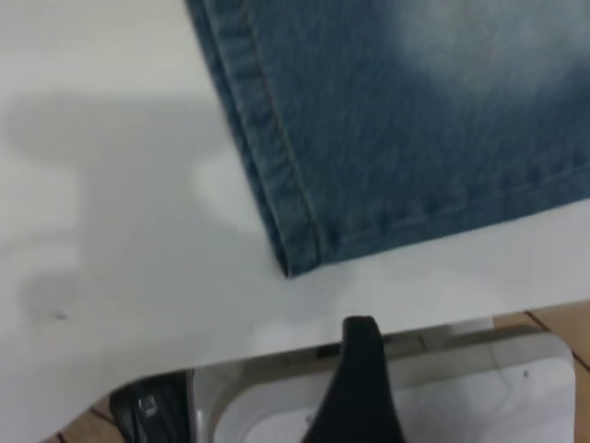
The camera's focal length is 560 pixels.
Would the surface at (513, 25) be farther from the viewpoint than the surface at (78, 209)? Yes.
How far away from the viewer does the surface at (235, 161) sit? 0.207 m.
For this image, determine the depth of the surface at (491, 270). 0.239 m.
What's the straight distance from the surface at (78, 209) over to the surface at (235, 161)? 0.057 m.
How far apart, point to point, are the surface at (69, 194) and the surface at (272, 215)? 0.071 m.
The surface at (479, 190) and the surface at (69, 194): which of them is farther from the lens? The surface at (479, 190).
